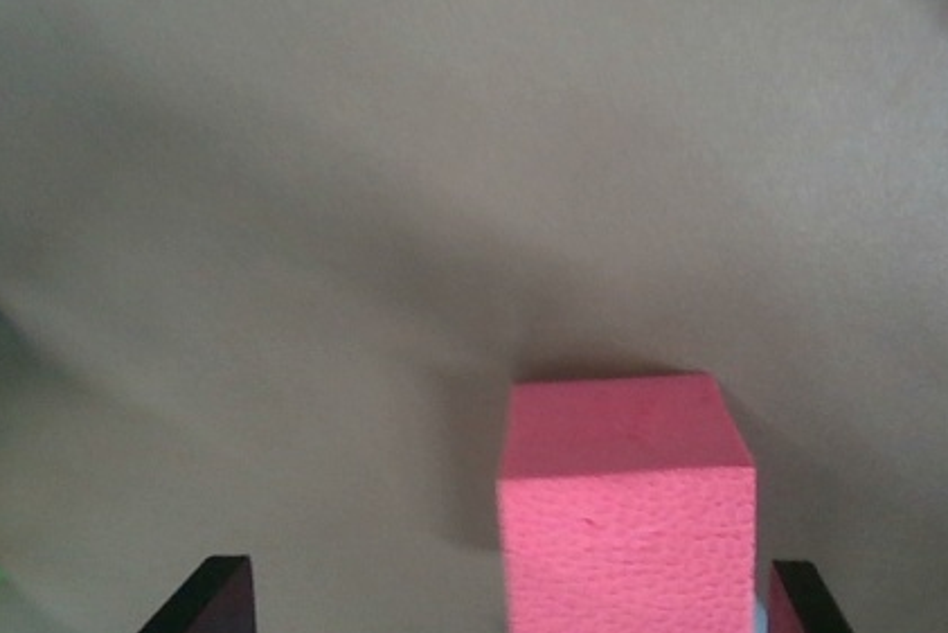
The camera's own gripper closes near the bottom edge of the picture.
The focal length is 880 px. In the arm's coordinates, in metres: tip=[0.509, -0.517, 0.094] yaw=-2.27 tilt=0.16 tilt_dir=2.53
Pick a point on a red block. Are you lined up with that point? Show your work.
Red block: pixel (627, 521)
Spot straight below the gripper: (518, 510)
Error right in the image ≈ 0.025 m
Error up in the image ≈ -0.003 m
Image right, in the arm's axes = (cos(yaw), sin(yaw)) = (cos(-2.27), sin(-2.27)) = (-0.644, -0.765)
Image up, in the arm's axes = (-sin(yaw), cos(yaw)) = (0.765, -0.644)
Move = error right × image right + error up × image up = 0.025 × (-0.644, -0.765) + (-0.003) × (0.765, -0.644) = (-0.018, -0.017) m
Target = tip + move = (0.509, -0.517) + (-0.018, -0.017) = (0.491, -0.534) m
Length of the move = √((-0.018)² + (-0.017)²) = 0.025 m
Lined up (within 0.02 m)? 0.025 ≥ 0.02, so no
